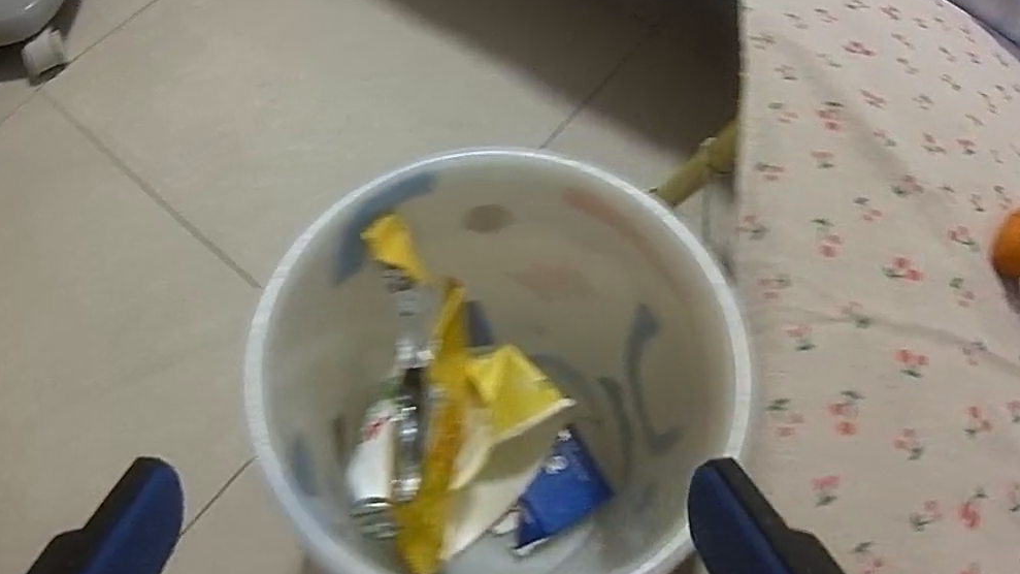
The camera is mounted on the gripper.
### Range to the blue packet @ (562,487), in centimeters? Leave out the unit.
34.8

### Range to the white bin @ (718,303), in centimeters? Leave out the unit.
22.3

